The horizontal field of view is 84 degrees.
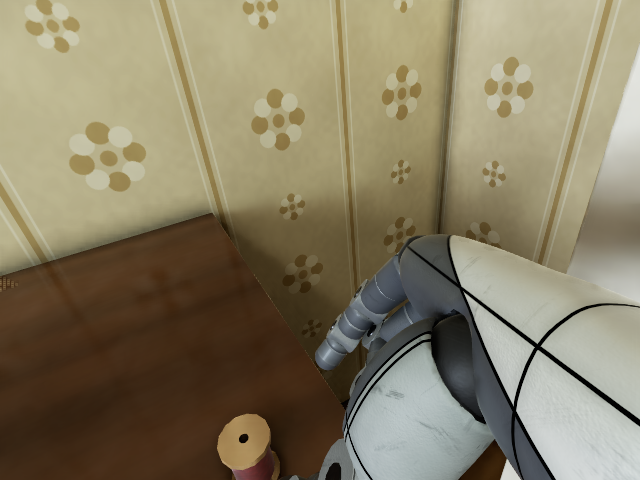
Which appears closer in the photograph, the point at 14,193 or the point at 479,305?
the point at 479,305

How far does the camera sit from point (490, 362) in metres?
0.068

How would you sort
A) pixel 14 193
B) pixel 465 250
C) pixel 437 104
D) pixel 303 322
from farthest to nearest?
pixel 303 322 > pixel 437 104 > pixel 14 193 > pixel 465 250

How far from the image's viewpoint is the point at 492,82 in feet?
2.119

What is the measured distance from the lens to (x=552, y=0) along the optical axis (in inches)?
20.51

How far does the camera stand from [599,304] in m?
0.063

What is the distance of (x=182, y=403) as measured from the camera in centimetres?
28.7

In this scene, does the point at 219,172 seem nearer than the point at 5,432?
No

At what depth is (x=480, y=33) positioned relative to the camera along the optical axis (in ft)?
2.085

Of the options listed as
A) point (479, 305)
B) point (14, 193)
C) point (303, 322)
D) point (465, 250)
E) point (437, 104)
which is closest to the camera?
point (479, 305)

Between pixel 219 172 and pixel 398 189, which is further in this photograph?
pixel 398 189

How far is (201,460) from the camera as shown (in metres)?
0.247

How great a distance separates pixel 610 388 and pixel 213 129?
0.572m

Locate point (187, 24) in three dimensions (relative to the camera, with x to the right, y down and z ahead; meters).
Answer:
(-0.178, -0.290, 0.476)

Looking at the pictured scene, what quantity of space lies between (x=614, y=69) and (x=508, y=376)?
0.615 metres

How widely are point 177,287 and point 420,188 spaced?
23.19 inches

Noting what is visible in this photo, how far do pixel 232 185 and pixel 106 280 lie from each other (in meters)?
0.241

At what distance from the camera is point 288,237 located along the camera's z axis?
0.698 meters

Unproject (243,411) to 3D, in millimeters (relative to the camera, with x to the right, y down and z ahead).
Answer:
(-59, 133, 275)

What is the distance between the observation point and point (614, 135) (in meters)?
0.180

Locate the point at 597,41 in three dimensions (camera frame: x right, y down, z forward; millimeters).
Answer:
(384, -274, 490)

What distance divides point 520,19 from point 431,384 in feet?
2.269
